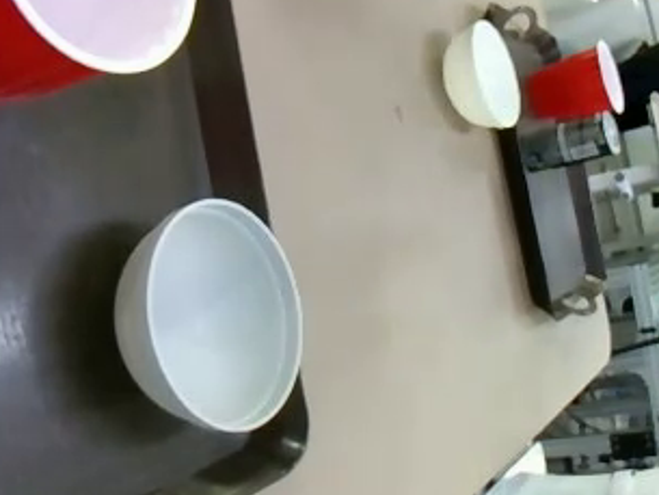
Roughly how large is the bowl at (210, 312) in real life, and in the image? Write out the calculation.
True size ≈ 11.7 cm
Opposite edges: (207, 199), (207, 429)
Size in pixels = 429 - 199 = 230 px
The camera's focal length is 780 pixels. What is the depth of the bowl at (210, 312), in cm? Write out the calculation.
Distance = focal length * true size / size in pixels = 780 * 11.7 / 230 = 39.7 cm
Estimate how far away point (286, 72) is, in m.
0.58
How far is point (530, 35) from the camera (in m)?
1.03
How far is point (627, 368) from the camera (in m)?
2.96
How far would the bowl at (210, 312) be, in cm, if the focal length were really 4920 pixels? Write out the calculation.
Distance = focal length * true size / size in pixels = 4920 * 11.7 / 230 = 250.3 cm
